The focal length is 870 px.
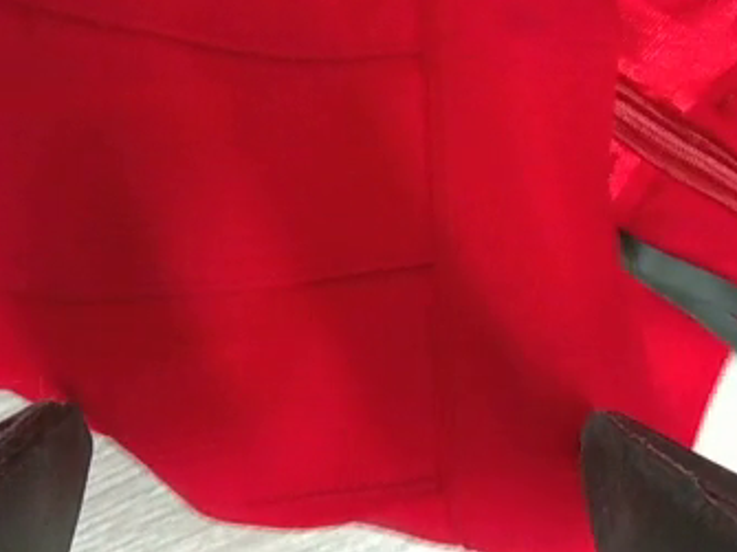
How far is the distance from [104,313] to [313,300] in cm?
4.0

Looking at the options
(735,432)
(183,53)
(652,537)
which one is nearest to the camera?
(652,537)

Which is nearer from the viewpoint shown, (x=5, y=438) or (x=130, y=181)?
(x=5, y=438)

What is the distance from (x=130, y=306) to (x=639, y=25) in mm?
128

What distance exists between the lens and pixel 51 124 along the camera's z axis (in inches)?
5.98

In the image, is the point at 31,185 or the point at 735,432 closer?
the point at 31,185

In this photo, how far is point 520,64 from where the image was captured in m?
0.17

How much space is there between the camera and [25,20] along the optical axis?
147mm

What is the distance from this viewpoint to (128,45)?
0.15 meters

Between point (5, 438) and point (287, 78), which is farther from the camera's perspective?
point (287, 78)

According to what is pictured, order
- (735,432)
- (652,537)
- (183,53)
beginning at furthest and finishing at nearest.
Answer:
(735,432) > (183,53) > (652,537)

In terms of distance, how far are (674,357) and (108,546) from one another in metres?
0.16

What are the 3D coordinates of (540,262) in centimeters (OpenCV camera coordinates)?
(3.2, -0.2, 16.5)

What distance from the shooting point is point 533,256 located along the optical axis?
16.6 cm

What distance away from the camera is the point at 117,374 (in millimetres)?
167

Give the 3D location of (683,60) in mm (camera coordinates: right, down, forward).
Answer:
(72, -50, 203)

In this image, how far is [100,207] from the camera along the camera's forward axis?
0.16m

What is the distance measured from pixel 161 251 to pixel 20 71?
3.9 cm

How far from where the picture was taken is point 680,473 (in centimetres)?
11.0

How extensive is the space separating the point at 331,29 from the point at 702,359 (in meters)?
0.12

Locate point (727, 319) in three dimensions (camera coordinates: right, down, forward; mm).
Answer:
(90, 11, 217)

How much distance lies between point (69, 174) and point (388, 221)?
0.06 m

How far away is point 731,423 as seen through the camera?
0.23 meters
